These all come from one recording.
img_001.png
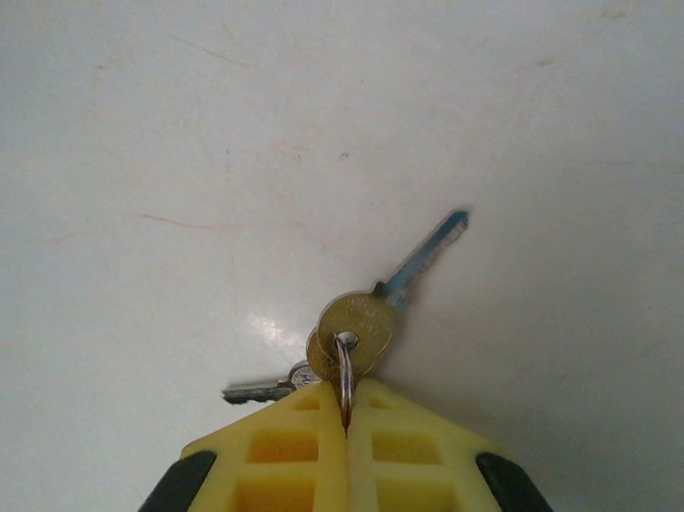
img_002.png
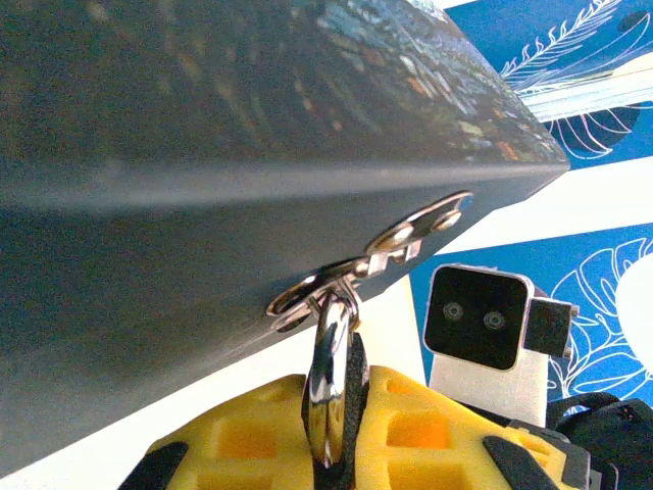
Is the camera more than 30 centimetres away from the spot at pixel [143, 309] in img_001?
No.
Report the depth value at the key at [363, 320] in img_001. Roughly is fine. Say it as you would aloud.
Nine centimetres.
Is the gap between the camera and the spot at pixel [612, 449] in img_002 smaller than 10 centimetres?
No.
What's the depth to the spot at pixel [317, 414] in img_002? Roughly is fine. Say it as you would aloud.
Six centimetres.
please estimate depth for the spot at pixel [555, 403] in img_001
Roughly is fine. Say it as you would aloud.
Eight centimetres.
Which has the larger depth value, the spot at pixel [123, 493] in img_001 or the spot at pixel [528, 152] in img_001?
The spot at pixel [123, 493] in img_001.
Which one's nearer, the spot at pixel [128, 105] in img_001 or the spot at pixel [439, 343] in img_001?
The spot at pixel [439, 343] in img_001.
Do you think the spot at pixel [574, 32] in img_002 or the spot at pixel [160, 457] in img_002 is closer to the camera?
The spot at pixel [160, 457] in img_002.
